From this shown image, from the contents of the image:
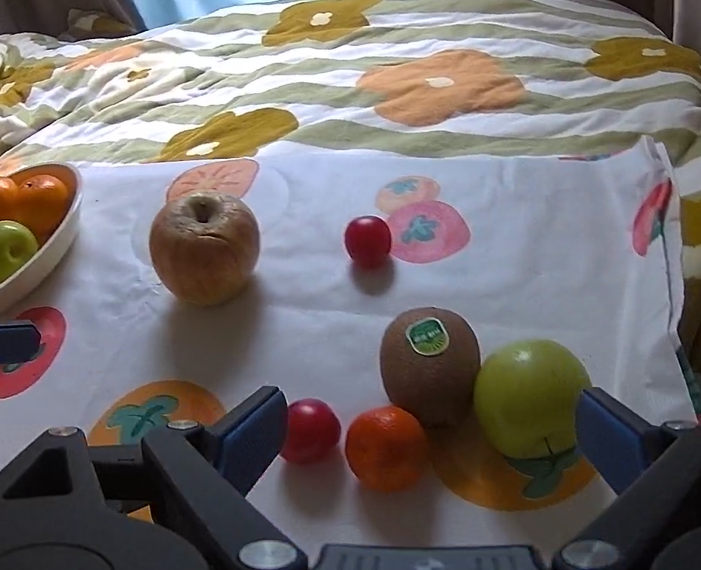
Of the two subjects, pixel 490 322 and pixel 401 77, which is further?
pixel 401 77

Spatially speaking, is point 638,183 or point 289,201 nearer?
point 638,183

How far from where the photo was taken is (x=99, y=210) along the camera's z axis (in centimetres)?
45.5

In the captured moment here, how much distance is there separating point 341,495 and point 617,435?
0.557 feet

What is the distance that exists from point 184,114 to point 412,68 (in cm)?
44.4

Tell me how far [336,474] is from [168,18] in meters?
1.833

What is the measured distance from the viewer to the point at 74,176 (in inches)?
17.36

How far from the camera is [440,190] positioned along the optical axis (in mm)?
395

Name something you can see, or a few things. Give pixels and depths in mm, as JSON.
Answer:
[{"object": "flowered quilt", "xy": [420, 92], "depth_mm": 869}, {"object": "brown apple", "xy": [204, 247], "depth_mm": 310}, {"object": "white fruit-print cloth", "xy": [308, 320], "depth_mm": 327}, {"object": "green apple", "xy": [7, 249], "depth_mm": 367}, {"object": "white bowl", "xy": [51, 247], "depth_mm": 379}, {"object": "kiwi", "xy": [431, 365], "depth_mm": 249}]

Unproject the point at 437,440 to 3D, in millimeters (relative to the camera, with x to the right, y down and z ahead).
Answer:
(41, 75, 255)

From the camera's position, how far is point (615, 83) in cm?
80.6

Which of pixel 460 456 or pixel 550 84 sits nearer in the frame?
pixel 460 456

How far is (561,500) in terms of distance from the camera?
22.3 cm

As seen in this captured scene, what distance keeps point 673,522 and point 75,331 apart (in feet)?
1.238

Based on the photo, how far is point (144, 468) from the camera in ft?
0.284

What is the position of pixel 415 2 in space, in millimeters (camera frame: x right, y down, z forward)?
(135, -652, 1147)

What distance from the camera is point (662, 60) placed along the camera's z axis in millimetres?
817

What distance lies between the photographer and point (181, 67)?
1146 millimetres
